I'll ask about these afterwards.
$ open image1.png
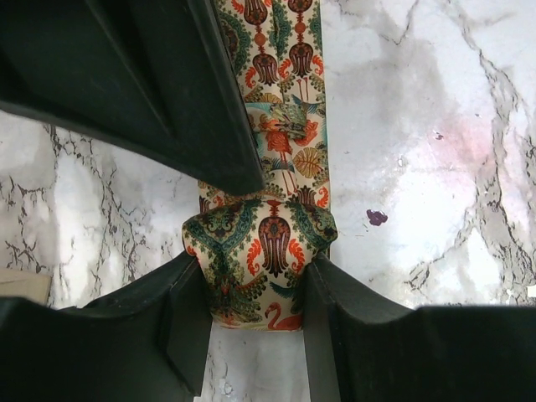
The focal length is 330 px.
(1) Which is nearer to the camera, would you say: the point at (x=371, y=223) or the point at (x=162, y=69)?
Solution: The point at (x=162, y=69) is closer.
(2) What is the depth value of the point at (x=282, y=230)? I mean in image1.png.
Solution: Depth: 115 mm.
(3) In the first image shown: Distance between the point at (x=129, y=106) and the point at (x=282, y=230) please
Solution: ~62 mm
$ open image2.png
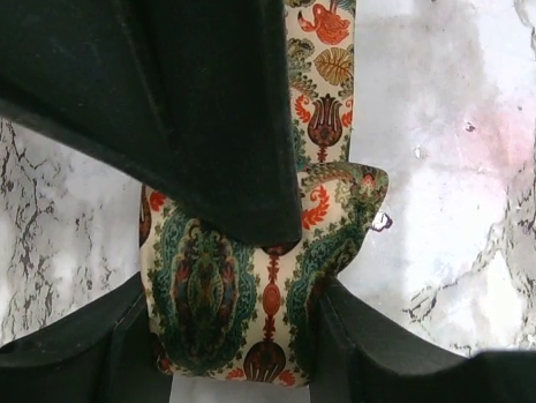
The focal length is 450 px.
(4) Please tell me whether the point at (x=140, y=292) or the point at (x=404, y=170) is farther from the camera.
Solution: The point at (x=404, y=170) is more distant.
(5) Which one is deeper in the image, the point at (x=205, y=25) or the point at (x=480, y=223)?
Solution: The point at (x=480, y=223) is the farther one.
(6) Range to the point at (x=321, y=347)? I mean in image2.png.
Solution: Somewhere near 104 mm.
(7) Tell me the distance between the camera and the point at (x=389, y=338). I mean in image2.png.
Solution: I'd estimate 81 mm.
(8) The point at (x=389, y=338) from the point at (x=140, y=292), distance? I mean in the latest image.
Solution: That's roughly 59 mm.
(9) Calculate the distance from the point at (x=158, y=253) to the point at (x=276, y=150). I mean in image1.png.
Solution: Estimated: 77 mm.
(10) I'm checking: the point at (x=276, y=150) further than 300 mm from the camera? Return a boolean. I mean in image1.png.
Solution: false
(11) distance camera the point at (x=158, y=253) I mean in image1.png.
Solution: 162 mm or so.
